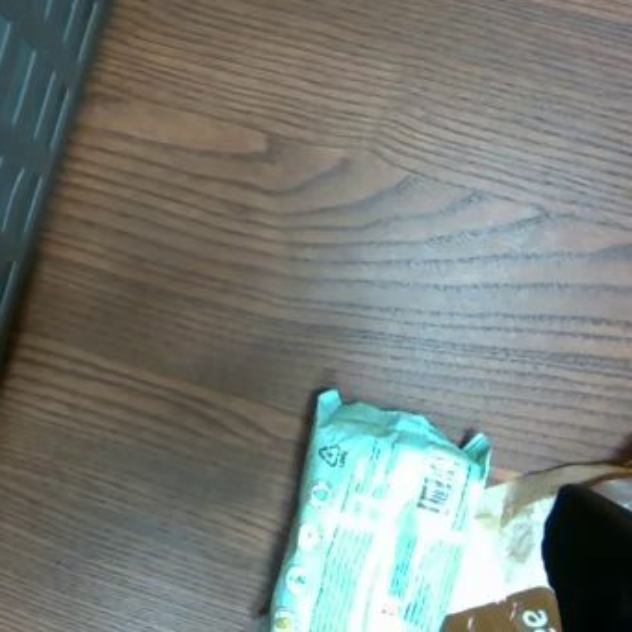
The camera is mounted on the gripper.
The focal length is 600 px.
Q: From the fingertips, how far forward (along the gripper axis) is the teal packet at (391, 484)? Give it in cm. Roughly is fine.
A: Roughly 13 centimetres ahead of the tips.
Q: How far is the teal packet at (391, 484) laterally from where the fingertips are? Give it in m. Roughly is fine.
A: I'd say 0.06 metres to the right.
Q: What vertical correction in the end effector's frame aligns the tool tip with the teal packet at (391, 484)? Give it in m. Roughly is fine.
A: Move the gripper 0.11 metres down.
